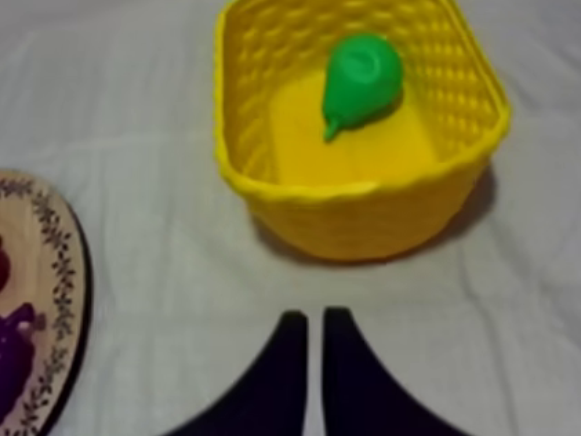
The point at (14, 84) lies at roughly 56 cm from the camera.
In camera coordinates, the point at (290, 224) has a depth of 32 cm.
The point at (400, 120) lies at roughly 44 cm from the camera.
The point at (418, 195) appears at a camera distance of 30 cm.
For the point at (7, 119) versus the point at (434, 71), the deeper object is the point at (7, 119).
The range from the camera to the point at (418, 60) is 42 cm.
